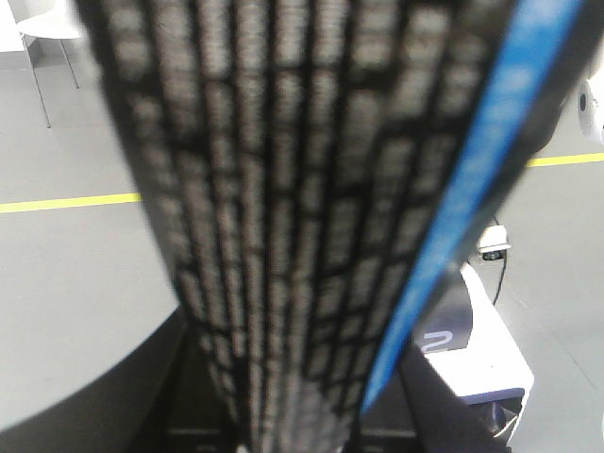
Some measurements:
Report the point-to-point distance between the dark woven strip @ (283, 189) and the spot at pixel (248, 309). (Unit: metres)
About 0.02 meters apart.

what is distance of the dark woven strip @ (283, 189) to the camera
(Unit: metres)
Looks like 0.05 meters.

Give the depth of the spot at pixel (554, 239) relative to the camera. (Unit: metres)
About 1.66 meters.

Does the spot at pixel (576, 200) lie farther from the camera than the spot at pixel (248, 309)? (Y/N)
Y.

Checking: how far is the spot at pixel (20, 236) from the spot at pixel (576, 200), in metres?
Roughly 2.13 meters.

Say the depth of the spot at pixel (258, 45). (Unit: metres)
0.05 meters, roughly.

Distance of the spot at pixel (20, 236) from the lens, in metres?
Estimated at 1.76 meters.

